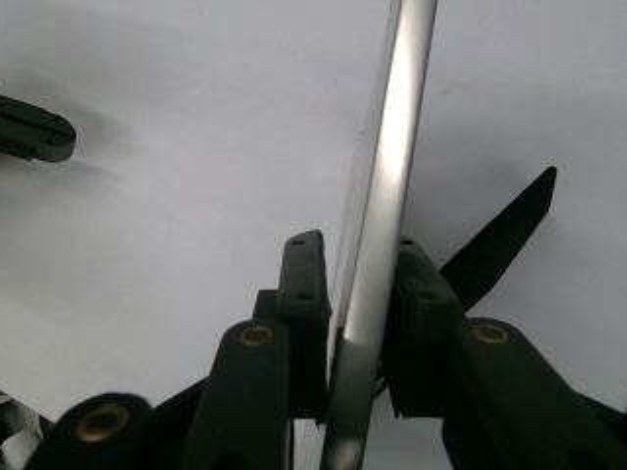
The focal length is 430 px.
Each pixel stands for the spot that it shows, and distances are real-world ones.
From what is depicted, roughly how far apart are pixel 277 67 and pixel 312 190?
0.257 ft

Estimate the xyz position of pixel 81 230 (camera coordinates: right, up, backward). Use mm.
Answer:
(-147, 3, -268)

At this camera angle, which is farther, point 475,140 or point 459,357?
point 475,140

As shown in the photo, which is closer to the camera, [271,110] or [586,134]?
[586,134]

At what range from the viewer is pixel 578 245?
19.6 centimetres

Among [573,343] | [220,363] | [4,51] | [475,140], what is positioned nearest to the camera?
[220,363]

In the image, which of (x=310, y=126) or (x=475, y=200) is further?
(x=310, y=126)

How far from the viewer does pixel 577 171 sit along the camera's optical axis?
0.660 feet

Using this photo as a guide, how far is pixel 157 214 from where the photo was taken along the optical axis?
0.840 ft

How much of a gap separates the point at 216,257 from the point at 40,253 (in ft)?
0.41

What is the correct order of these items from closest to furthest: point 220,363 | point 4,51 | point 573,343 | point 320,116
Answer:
point 220,363 → point 573,343 → point 320,116 → point 4,51

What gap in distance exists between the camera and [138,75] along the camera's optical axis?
274 millimetres

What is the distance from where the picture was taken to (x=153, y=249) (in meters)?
0.25

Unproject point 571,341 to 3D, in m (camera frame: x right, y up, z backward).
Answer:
(0.117, -0.048, -0.192)

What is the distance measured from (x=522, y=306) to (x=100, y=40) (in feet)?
1.00

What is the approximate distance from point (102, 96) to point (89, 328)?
149 millimetres

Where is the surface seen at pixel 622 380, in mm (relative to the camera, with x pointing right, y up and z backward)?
(135, -64, -184)

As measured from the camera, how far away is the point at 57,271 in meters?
0.27

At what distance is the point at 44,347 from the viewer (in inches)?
10.31

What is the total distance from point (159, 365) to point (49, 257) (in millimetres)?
105

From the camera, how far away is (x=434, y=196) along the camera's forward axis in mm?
217

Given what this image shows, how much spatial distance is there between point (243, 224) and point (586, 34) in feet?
0.66

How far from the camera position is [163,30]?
0.27 m
